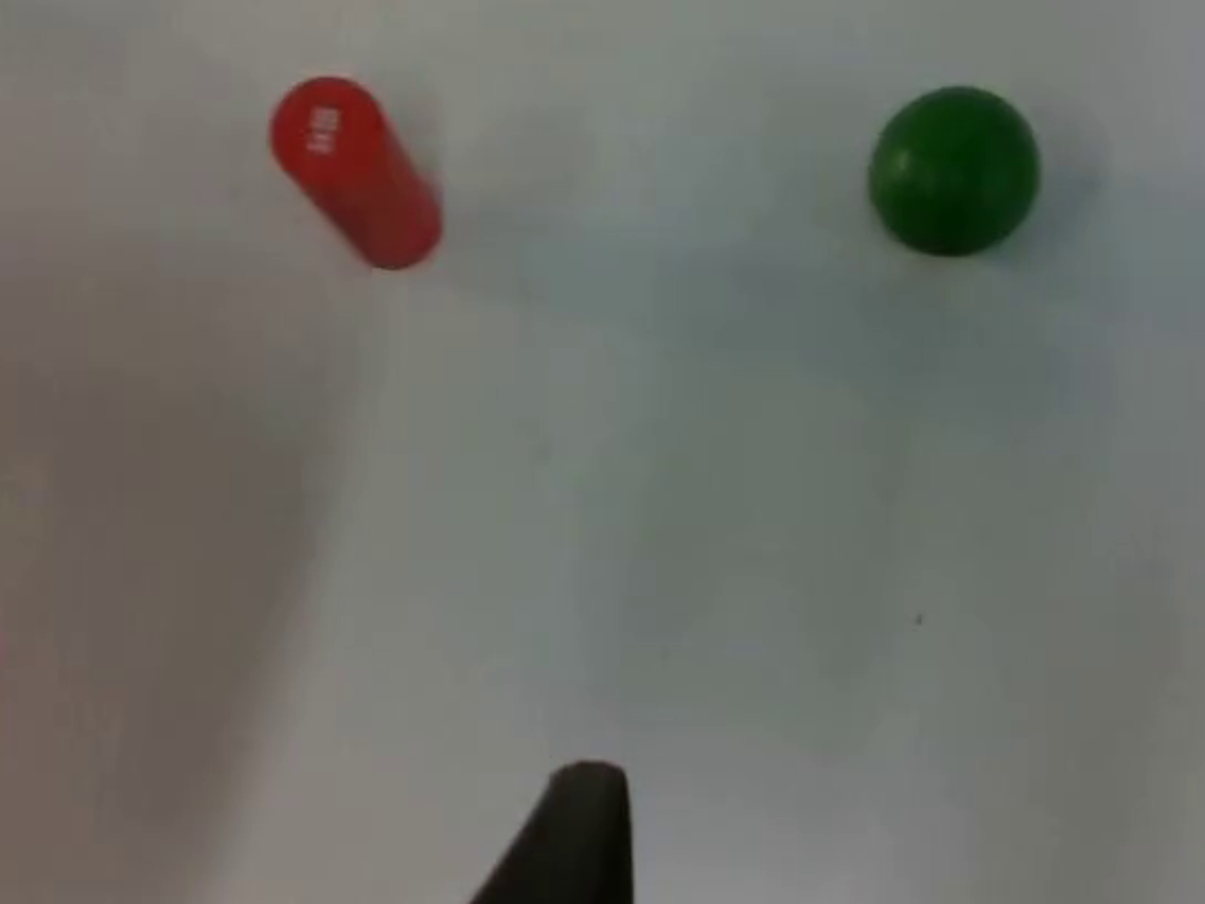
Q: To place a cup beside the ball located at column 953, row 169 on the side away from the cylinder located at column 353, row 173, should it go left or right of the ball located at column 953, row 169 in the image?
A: right
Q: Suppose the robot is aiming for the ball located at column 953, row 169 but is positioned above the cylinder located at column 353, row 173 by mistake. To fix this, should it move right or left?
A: right
